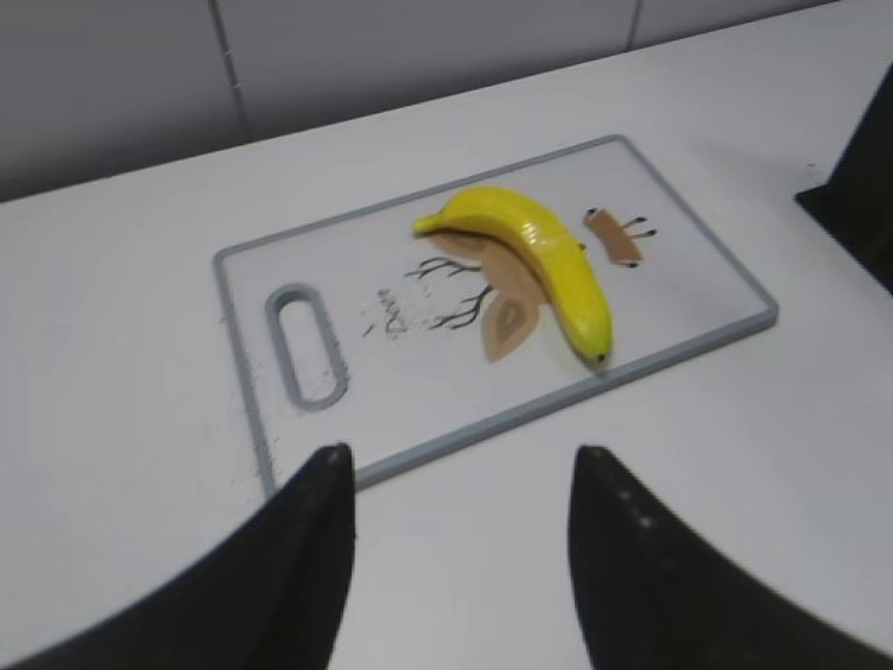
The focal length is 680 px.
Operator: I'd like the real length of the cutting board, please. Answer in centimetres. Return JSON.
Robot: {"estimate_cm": 35.6}
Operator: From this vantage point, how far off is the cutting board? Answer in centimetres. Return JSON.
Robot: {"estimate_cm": 46.9}
